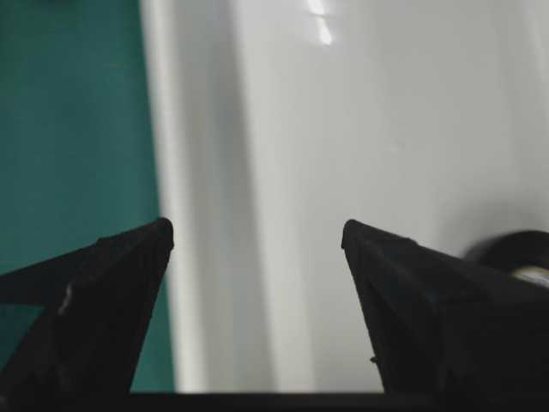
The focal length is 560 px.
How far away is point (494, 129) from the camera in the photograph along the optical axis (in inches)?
11.17

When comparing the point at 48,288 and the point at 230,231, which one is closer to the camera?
the point at 48,288

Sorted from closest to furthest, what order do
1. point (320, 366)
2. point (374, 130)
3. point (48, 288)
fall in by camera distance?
point (48, 288) < point (320, 366) < point (374, 130)

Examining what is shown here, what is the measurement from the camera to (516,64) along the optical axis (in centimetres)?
29.5

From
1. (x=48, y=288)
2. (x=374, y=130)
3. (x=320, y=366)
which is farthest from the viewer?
(x=374, y=130)

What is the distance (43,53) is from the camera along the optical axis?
0.260 m

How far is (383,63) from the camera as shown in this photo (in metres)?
0.283

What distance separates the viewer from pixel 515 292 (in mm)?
94

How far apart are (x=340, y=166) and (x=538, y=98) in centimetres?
11.5

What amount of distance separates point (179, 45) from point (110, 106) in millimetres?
43

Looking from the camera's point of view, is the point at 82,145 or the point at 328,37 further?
the point at 328,37

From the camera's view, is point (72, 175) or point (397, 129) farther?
point (397, 129)

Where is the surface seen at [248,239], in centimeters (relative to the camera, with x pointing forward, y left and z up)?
(25.6, 1.0, -1.2)

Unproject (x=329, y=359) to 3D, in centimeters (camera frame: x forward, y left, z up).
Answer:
(25.2, -2.7, -6.6)

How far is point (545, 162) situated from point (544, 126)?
20 mm

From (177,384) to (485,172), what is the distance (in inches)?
7.06

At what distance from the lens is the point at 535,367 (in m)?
0.078

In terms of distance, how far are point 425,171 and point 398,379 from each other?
0.567ft

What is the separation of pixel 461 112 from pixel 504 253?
76 mm

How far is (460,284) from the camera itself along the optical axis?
0.098 metres

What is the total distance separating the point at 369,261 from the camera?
135mm

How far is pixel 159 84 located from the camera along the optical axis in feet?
0.727

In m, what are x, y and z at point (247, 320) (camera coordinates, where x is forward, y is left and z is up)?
(0.250, 0.010, -0.048)
